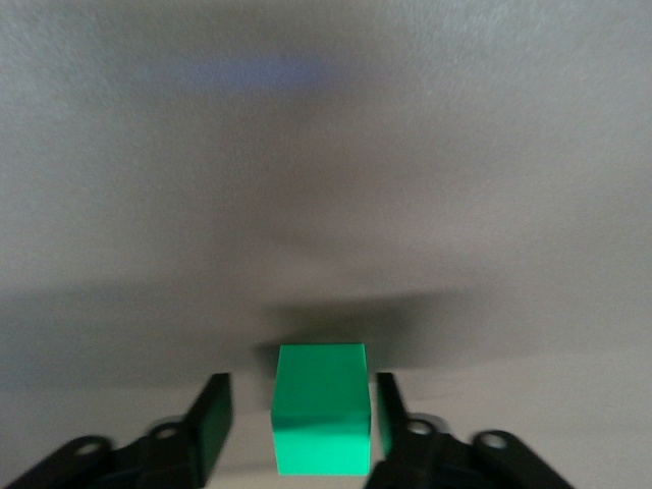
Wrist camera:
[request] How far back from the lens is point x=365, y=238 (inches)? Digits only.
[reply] 5.7
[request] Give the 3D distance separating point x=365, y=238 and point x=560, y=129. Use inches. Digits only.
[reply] 2.9
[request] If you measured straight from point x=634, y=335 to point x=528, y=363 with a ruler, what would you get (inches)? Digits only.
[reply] 1.7
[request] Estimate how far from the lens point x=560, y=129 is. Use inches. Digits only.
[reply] 4.9
